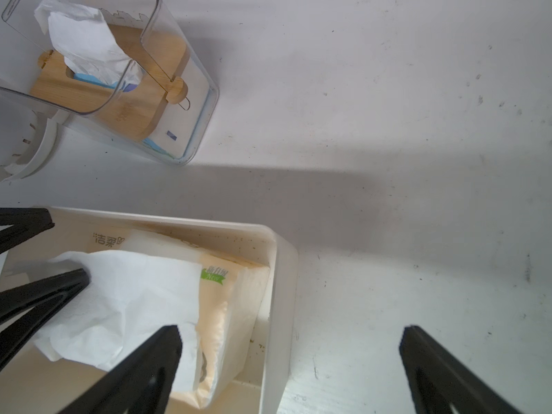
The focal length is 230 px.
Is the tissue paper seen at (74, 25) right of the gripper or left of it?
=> Left.
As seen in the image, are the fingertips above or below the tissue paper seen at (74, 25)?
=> Below.
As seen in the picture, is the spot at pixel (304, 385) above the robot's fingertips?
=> No.
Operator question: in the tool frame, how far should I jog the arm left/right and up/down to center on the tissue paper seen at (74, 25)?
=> Left 17.5 cm and up 12.5 cm.
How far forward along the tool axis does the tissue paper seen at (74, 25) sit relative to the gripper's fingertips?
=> Around 16.4 cm.
